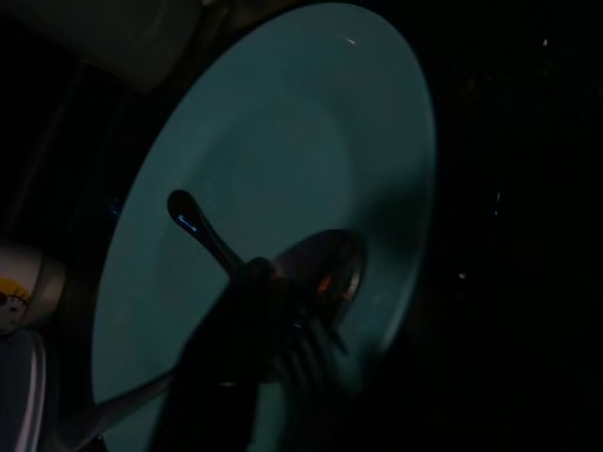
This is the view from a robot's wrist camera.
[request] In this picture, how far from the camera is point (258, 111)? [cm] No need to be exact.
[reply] about 18 cm
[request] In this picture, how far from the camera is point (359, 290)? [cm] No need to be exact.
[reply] about 10 cm
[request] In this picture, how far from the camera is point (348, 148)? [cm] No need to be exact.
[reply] about 13 cm
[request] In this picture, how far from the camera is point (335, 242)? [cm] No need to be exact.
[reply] about 11 cm
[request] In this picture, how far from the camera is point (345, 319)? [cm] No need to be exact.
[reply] about 10 cm
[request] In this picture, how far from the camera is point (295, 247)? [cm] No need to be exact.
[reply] about 12 cm
